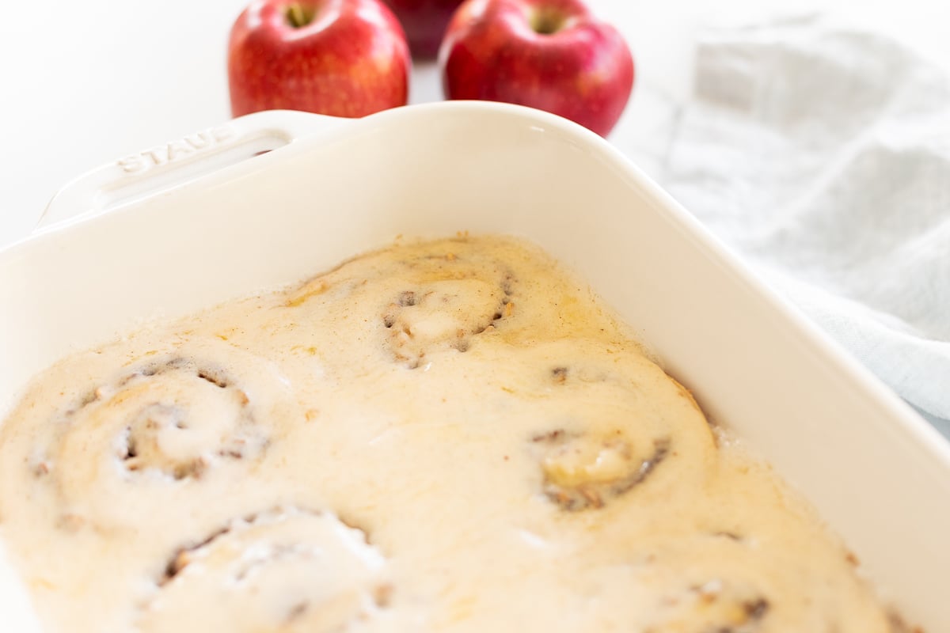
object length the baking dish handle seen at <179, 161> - 11 centimetres
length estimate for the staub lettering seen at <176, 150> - 4 centimetres
